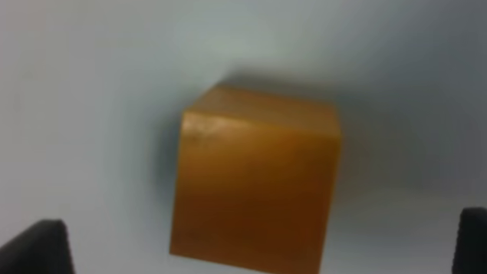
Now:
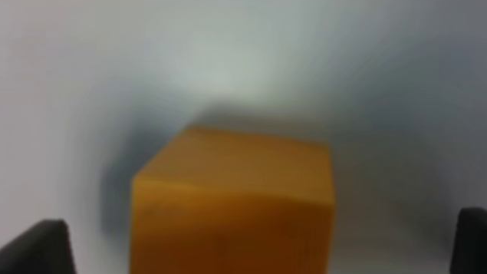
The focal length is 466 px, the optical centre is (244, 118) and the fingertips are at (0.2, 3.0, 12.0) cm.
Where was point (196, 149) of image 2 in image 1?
[225, 101]
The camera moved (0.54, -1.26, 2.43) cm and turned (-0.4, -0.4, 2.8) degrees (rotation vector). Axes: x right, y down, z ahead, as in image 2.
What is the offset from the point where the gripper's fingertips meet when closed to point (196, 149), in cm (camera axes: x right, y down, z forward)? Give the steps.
In image 1: (225, 101)
Lens distortion: small
Corrected for the turn = (225, 101) rotated by (0.4, 0.4, -2.8) degrees = (227, 99)
Disparity in y = 99 - 149 = -50 px
Pixels from centre = 99 - 118 = -19 px
Depth = (focal length · move down - pixels from centre · move ahead) / disparity = (466 · (-1.26) - (-19) · 2.43) / (-50) = (-587.16 - (-46.17)) / (-50) = -540.99 / (-50) = 10.8 cm
Right of the camera = (x - centre x) · depth / focal length = (196 - 244) · 10.8 / 466 = -1.1 cm
Down from the camera = (y - centre y) · depth / focal length = (149 - 118) · 10.8 / 466 = 0.7 cm
From the fingertips = (right, down, depth) - fingertips = (-1.1, 0.7, 10.8) - (0.2, 3.0, 12.0) = (-1.3, -2.3, -1.2) cm
Between the fingers? no
